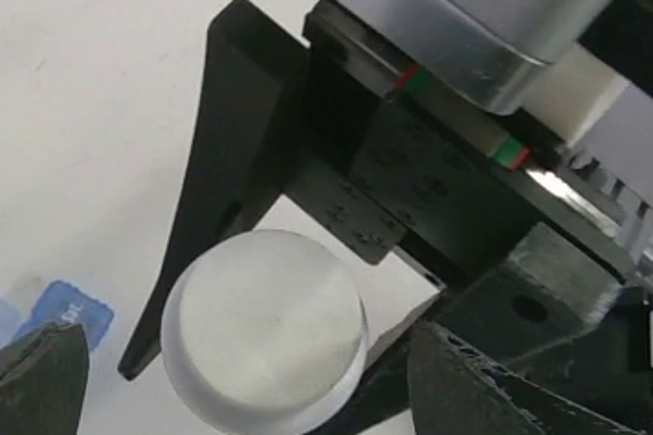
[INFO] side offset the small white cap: 5 mm to the right.
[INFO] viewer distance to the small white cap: 153 mm.
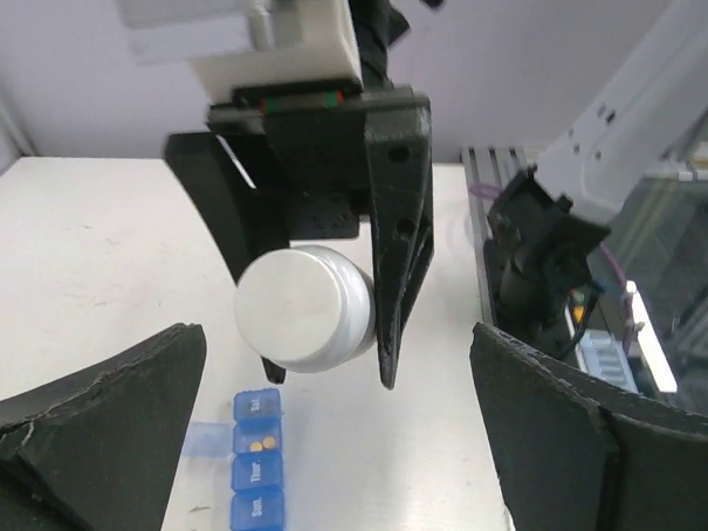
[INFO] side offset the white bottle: 11 mm to the left.
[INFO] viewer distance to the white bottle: 159 mm.
